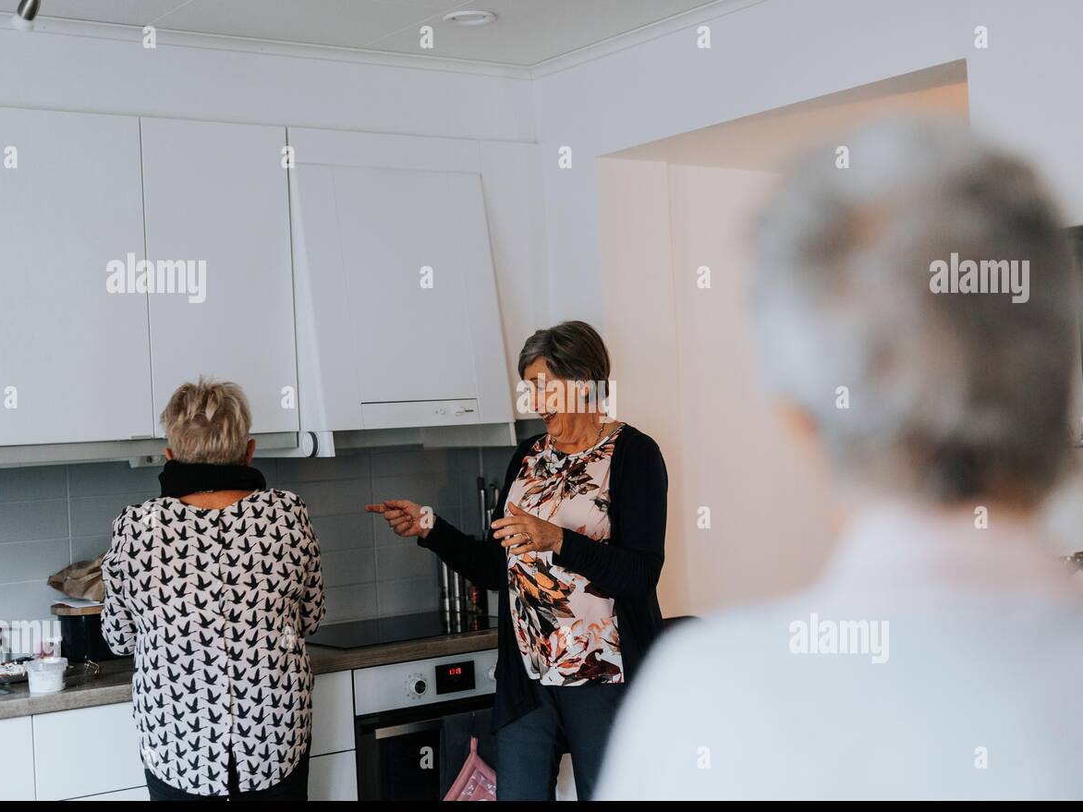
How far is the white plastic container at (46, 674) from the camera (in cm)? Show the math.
Edge pixels: (24, 667), (67, 667)
True size: about 9.1 cm
Size in the image = 67 - 24 = 43 px
Focal length: about 1160 px
Distance = focal length * true size / size in the image = 1160 * 9.1 / 43 = 245.5 cm
